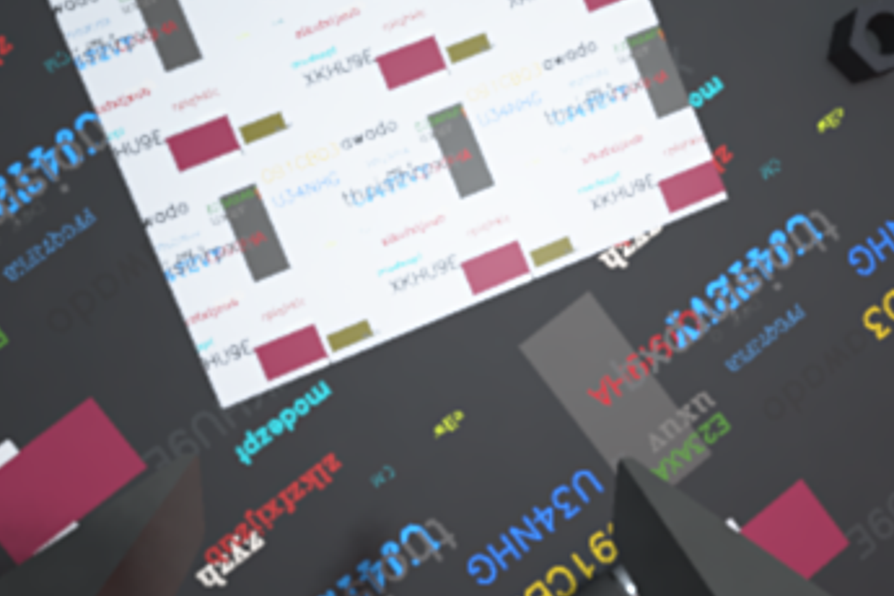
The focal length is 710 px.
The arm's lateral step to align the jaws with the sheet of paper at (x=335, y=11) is 28 millimetres to the left.
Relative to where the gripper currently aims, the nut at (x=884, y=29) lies 186 millimetres to the right and 107 millimetres up.
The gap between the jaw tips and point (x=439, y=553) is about 143 millimetres.
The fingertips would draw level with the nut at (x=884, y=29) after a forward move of 179 millimetres.
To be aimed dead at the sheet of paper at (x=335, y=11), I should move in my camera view up.
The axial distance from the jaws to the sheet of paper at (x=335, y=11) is 167 millimetres.
